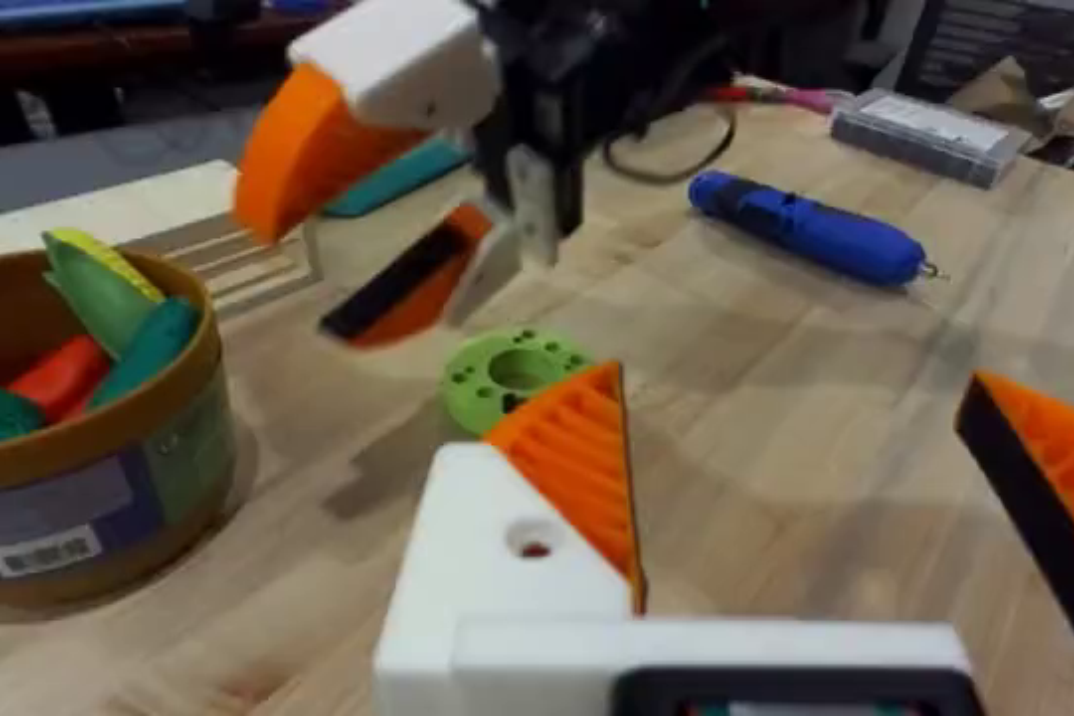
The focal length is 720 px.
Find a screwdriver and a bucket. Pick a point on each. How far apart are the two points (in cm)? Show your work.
Screwdriver: at (804, 221), depth ~ 58.0 cm
Bucket: at (118, 468), depth ~ 26.7 cm
Gap in the image plane ~ 36.3 cm
Depth gap = 58.0 - 26.7 = 31.3 cm
Distance = sqrt(gap in the image plane**2 + depth gap**2) = sqrt(36.3**2 + 31.3**2) = 47.9 cm
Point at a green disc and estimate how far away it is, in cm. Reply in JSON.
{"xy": [518, 374], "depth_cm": 43.7}
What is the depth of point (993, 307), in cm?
57.3
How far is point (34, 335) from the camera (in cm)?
33.9
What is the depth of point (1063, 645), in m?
0.333
